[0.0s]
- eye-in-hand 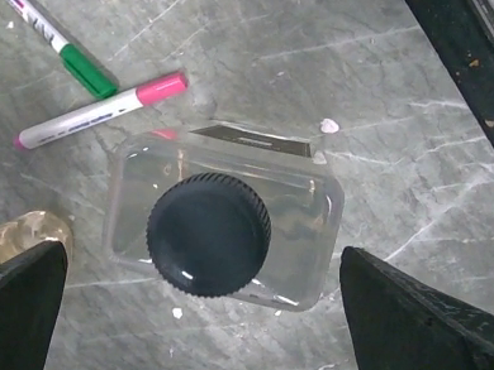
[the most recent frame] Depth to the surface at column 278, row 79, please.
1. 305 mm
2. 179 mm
1
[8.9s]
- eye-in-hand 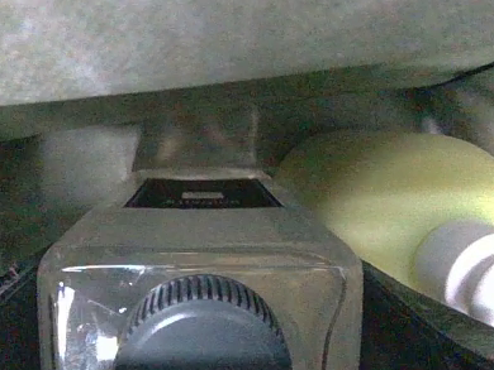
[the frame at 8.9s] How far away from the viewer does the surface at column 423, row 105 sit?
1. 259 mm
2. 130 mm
1
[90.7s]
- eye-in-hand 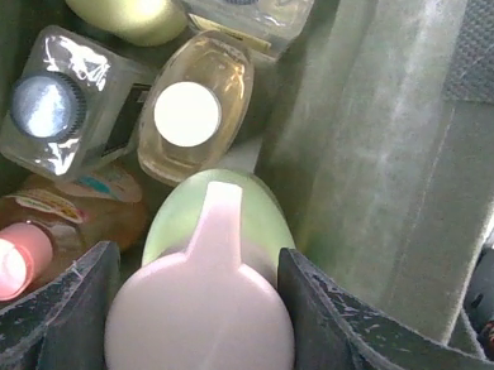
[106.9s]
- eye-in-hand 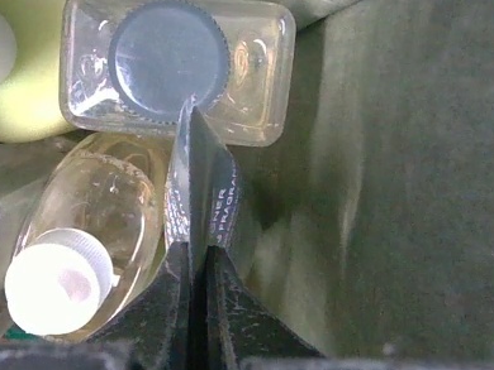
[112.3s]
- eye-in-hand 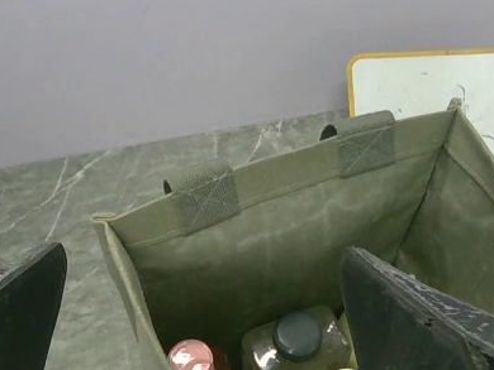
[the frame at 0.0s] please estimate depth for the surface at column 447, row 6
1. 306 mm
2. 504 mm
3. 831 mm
1
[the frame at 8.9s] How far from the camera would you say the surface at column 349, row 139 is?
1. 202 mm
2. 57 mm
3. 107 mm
1
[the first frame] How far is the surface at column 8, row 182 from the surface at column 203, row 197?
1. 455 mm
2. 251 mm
2
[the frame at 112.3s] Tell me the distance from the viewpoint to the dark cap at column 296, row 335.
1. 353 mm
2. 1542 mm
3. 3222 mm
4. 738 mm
1
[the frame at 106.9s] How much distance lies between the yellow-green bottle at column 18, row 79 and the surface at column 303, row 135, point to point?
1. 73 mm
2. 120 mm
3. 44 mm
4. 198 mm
2
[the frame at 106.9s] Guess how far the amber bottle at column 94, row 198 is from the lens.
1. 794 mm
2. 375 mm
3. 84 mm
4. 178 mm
4
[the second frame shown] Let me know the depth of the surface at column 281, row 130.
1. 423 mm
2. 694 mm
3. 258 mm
3
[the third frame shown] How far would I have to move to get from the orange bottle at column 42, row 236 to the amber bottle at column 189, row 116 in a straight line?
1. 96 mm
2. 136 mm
1
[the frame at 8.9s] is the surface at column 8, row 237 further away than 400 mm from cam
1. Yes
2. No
2
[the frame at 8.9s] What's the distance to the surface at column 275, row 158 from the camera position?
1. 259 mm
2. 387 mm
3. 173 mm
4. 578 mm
1
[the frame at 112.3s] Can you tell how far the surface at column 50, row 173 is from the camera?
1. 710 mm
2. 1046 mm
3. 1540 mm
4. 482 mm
1
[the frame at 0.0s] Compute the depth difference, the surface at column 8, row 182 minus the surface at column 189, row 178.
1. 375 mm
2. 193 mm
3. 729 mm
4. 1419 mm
2
